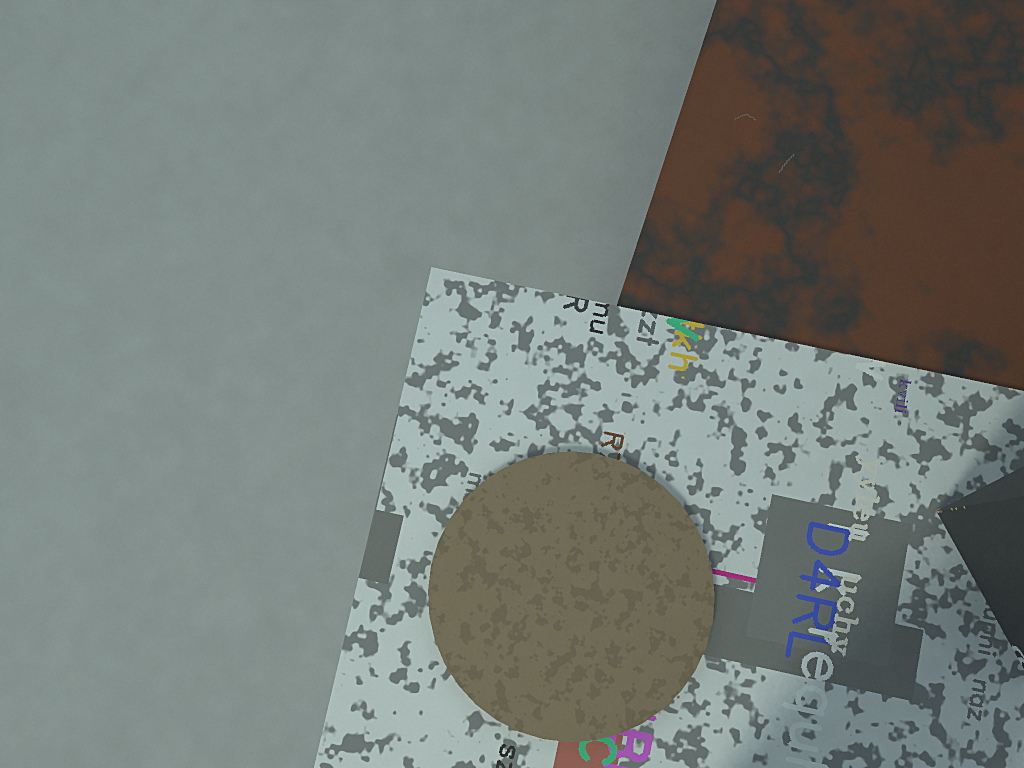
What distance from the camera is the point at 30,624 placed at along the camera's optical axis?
1.066 m

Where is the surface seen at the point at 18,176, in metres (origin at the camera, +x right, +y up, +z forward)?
(-0.453, 0.190, 1.130)

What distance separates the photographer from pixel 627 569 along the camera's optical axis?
37.6 centimetres

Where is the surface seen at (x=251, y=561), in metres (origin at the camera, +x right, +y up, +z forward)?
(-0.227, -0.154, 1.071)

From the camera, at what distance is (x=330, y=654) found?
3.471 feet

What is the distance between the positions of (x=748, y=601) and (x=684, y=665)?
28 millimetres

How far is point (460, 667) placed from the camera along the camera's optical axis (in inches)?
14.67

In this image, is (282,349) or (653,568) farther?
(282,349)

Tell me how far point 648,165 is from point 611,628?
802mm

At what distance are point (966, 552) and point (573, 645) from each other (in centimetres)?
12.2

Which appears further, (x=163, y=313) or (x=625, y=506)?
(x=163, y=313)

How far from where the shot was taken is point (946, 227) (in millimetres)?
398

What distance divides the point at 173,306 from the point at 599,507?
80.8 centimetres

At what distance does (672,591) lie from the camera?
0.375 meters

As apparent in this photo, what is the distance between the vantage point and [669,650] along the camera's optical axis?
372 millimetres

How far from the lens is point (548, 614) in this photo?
37.5cm
